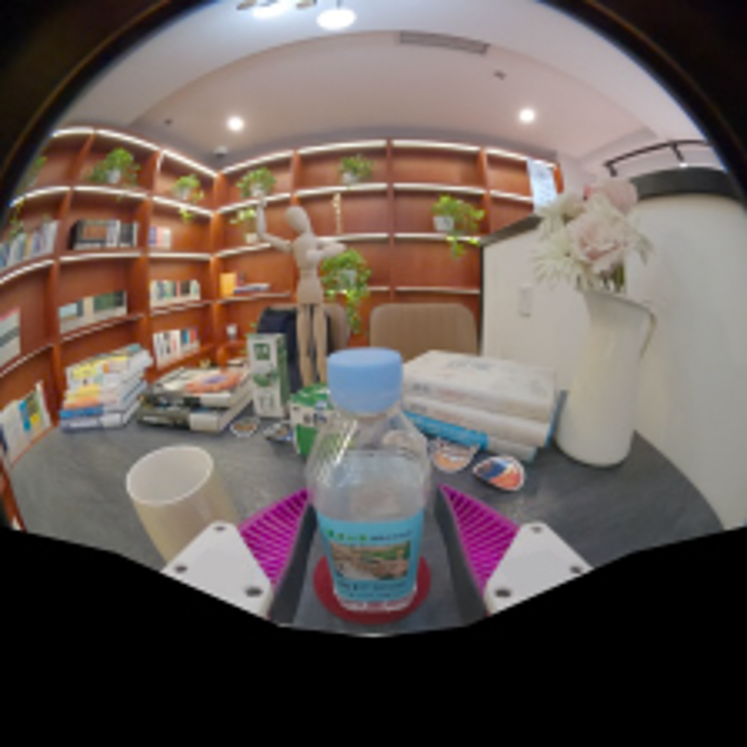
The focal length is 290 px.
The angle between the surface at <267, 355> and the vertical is 6 deg.
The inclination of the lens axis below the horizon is 18 deg.
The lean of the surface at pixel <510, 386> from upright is 89 deg.
